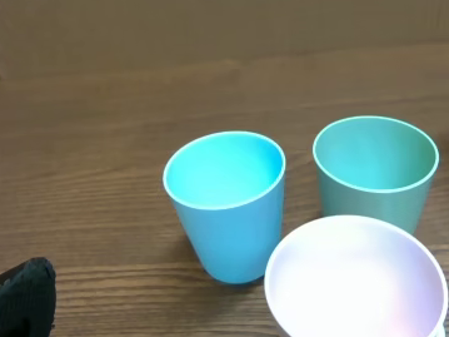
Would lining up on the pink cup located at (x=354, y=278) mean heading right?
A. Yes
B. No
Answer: A
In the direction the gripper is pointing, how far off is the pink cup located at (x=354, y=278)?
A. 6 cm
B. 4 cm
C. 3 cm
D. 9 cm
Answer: D
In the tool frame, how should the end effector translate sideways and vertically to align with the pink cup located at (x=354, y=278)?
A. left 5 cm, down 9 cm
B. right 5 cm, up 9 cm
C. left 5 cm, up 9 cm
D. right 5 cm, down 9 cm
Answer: D
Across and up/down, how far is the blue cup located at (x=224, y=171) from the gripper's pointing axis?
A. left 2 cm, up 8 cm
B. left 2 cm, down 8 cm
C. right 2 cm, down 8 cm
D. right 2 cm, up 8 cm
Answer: B
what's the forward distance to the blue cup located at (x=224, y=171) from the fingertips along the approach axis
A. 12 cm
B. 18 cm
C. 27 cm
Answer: B
